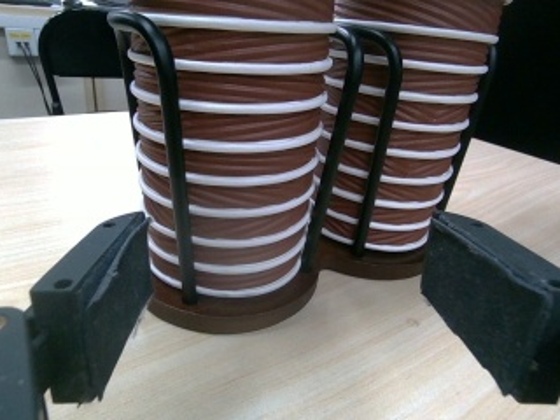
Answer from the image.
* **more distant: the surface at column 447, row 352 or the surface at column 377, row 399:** The surface at column 447, row 352
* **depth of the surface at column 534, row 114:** 32 inches
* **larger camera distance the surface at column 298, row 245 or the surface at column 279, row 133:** The surface at column 298, row 245
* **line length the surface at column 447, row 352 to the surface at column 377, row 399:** 2 inches
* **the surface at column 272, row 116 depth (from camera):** 6 inches
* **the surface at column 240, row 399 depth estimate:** 6 inches
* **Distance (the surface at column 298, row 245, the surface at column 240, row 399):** 3 inches
